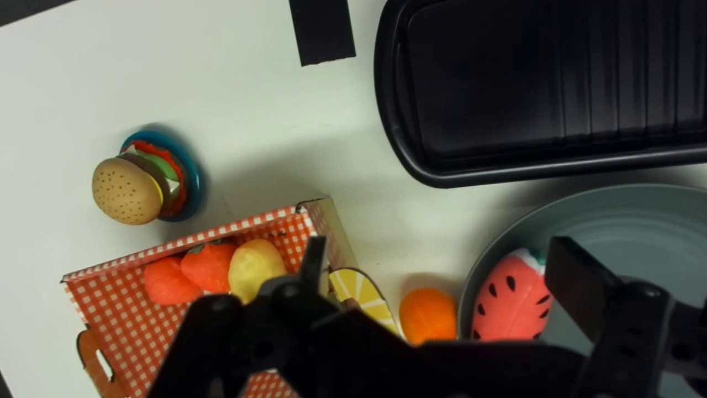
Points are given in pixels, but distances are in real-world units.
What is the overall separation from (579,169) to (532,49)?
93mm

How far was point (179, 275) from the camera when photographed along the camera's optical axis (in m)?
0.406

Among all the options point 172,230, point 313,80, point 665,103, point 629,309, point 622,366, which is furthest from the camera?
point 172,230

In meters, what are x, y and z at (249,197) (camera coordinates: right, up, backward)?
(-0.106, 0.003, -0.404)

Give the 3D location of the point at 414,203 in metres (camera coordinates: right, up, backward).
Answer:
(0.052, -0.003, -0.357)

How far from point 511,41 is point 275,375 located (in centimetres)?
37.4

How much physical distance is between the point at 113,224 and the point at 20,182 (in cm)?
13.7

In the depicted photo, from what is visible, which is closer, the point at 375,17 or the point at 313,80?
the point at 375,17

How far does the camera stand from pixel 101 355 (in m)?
0.397

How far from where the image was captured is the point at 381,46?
0.299 metres

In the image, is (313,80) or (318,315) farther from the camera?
(313,80)

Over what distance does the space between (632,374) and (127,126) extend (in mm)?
462

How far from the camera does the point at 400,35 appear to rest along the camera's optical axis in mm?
302

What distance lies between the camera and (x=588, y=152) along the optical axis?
0.285 meters

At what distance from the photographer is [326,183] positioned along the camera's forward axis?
376 mm

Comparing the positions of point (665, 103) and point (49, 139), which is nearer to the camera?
point (665, 103)

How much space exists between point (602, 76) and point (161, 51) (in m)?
0.374

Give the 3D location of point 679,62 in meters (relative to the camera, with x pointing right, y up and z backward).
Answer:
(0.217, 0.093, -0.272)

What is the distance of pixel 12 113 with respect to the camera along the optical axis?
458 mm

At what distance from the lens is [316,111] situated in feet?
1.173

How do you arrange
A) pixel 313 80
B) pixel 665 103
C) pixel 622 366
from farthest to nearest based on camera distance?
pixel 313 80
pixel 665 103
pixel 622 366

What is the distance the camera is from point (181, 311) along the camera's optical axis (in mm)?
455

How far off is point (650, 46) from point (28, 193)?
0.639 meters
